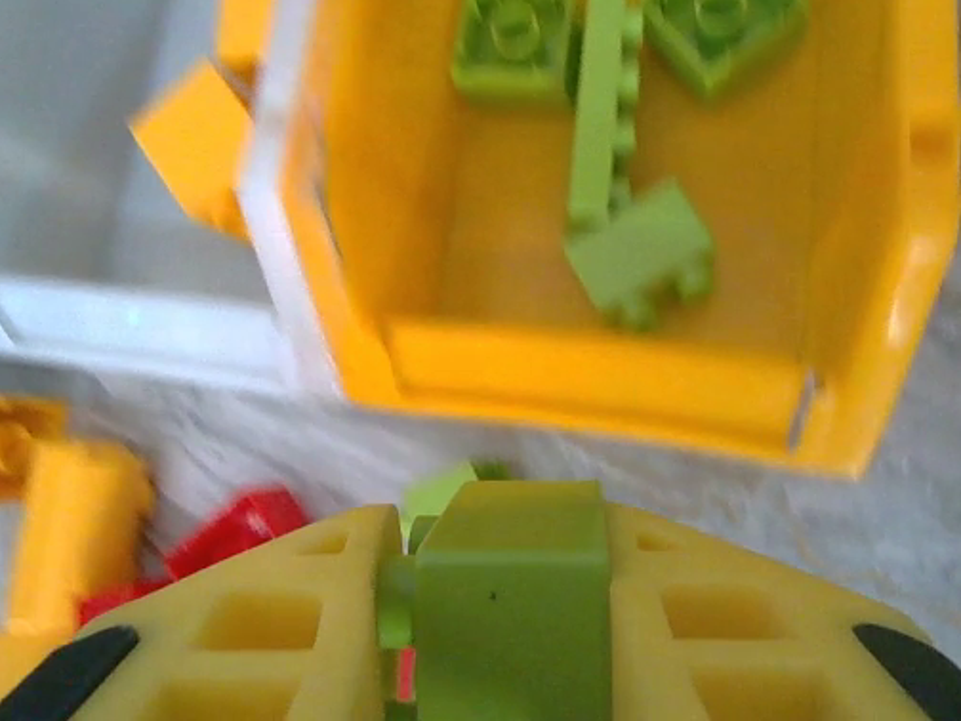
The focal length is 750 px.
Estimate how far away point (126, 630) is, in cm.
6.3
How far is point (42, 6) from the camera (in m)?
0.219
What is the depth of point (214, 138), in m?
0.211
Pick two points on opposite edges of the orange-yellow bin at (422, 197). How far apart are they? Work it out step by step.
Real size ≈ 12.1 cm
Edge pixels: (288, 140), (960, 140)
Size in the image = 960 − 288 = 672 px
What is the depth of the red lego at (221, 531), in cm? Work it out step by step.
Real size ≈ 3.6 cm
Edge pixels: (167, 555), (296, 499)
Size in the image = √((296 − 167)² + (555 − 499)²) = 141 px
Distance from the camera = focal length × real size / size in the image = 750 × 3.6 / 141 = 19.1 cm
